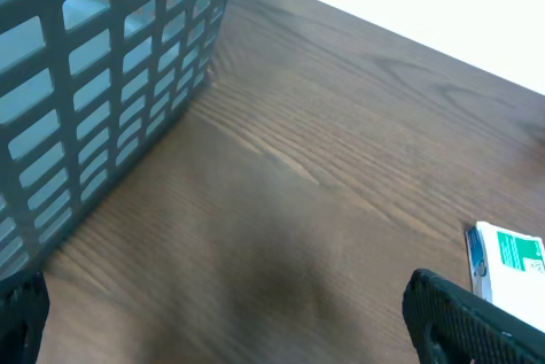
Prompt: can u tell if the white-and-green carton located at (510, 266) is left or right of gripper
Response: right

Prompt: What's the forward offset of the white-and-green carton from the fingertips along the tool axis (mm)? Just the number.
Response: 158

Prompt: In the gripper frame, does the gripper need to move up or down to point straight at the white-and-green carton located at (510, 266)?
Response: down

